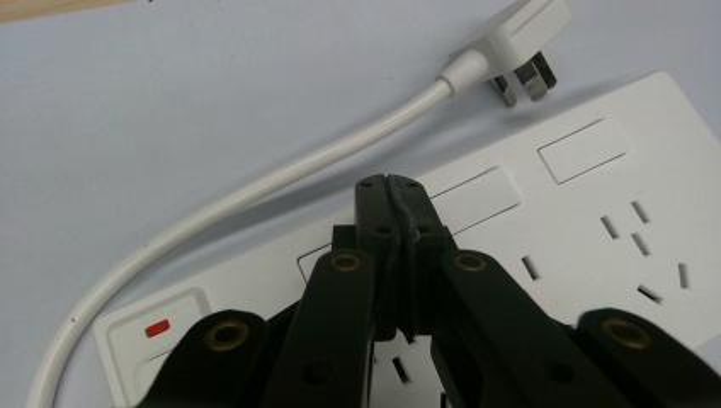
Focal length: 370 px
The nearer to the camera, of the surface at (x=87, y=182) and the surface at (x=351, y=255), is the surface at (x=351, y=255).
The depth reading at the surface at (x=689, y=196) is 12.4 centimetres.
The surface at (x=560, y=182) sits 12.3 centimetres from the camera.
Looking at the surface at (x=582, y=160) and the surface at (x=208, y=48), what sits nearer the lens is the surface at (x=582, y=160).
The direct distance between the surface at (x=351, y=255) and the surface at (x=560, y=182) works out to 8.6 centimetres.
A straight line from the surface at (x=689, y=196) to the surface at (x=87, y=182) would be 21.7 centimetres long.
